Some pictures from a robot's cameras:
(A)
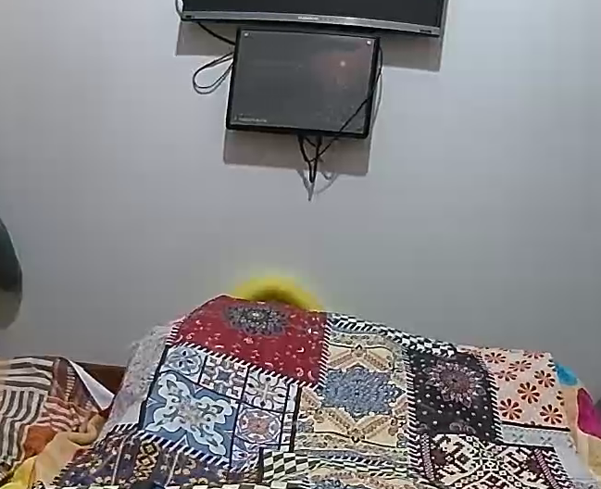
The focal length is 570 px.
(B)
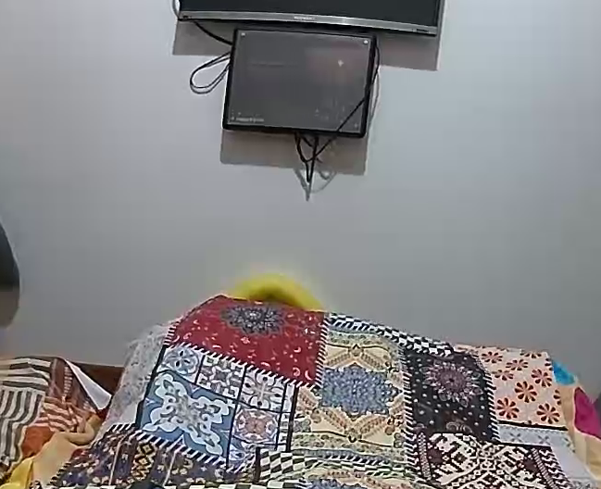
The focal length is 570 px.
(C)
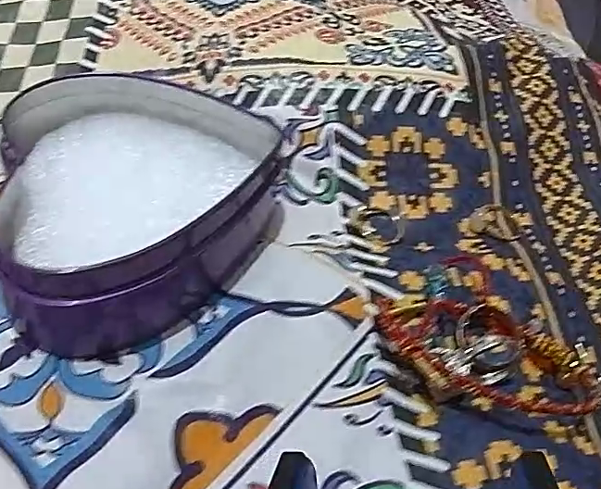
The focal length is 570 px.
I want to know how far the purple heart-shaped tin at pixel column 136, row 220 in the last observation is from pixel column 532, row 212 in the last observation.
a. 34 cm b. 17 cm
b.

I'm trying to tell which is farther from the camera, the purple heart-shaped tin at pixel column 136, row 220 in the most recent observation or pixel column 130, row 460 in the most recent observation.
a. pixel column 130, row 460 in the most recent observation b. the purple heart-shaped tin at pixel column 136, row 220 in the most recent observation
b.

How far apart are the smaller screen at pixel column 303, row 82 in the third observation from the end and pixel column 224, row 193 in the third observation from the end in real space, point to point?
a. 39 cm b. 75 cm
a.

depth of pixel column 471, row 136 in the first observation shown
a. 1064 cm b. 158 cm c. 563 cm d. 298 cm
b.

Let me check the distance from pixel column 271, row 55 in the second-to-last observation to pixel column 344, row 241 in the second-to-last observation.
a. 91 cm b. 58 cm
b.

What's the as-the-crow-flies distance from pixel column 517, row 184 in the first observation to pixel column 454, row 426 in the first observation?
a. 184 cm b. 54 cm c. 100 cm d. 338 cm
c.

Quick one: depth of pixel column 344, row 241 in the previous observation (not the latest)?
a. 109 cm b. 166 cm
b.

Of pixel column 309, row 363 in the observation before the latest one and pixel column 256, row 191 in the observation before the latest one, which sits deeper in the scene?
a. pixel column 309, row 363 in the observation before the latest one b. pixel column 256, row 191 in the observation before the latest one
b.

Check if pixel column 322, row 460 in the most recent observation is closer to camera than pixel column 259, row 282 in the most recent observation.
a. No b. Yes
b.

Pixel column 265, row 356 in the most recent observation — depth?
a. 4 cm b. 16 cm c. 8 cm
b.

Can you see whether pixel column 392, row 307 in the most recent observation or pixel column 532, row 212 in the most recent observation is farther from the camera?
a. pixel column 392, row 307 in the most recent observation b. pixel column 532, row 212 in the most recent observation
b.

